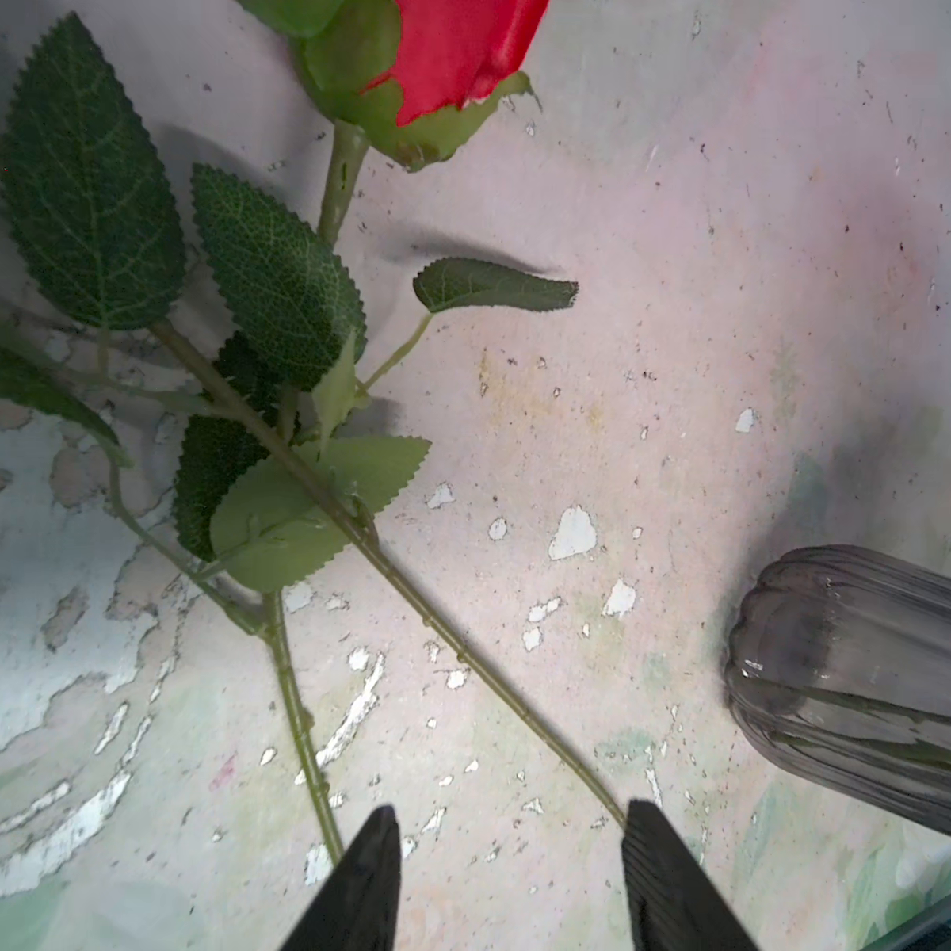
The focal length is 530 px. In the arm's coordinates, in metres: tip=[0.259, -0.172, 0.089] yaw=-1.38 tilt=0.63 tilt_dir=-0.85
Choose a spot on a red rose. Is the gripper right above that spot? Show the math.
Red rose: at (462, 50)
Going straight down, the gripper lands at: (362, 663)
Error right in the picture ≈ 0.015 m
Error up in the picture ≈ 0.140 m
Picture right, in the arm's axes = (cos(yaw), sin(yaw)) = (cos(-1.38), sin(-1.38)) = (0.190, -0.982)
Picture up, in the arm's axes = (-sin(yaw), cos(yaw)) = (0.982, 0.190)
Move = error right × picture right + error up × picture up = 0.015 × (0.190, -0.982) + 0.140 × (0.982, 0.190) = (0.140, 0.012) m
Target = tip + move = (0.259, -0.172) + (0.140, 0.012) = (0.399, -0.160) m
Length of the move = √(0.140² + 0.012²) = 0.141 m
Lined up (within 0.02 m)? 0.141 ≥ 0.02, so no
